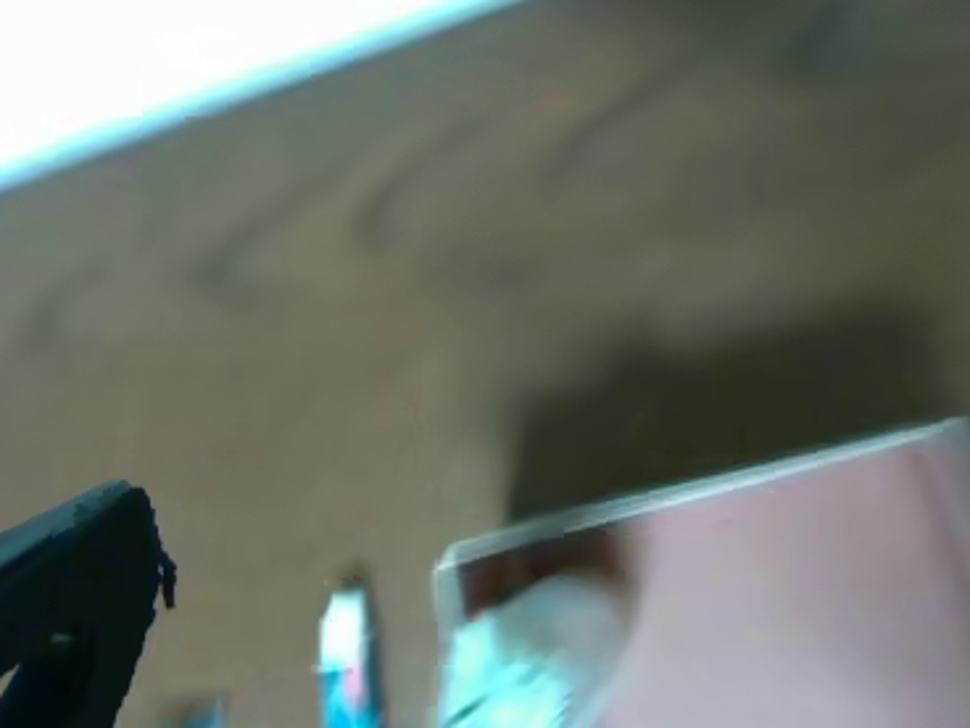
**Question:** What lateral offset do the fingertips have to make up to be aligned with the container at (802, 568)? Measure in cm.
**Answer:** Right by 10.8 cm

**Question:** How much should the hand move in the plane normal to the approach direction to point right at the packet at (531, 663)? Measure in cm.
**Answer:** Left by 0.8 cm / down by 13.7 cm

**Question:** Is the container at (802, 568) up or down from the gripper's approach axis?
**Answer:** Down

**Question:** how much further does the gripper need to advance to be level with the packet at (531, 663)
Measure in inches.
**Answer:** ~4.0 in

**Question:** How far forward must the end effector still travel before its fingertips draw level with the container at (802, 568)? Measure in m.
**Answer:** ~0.216 m

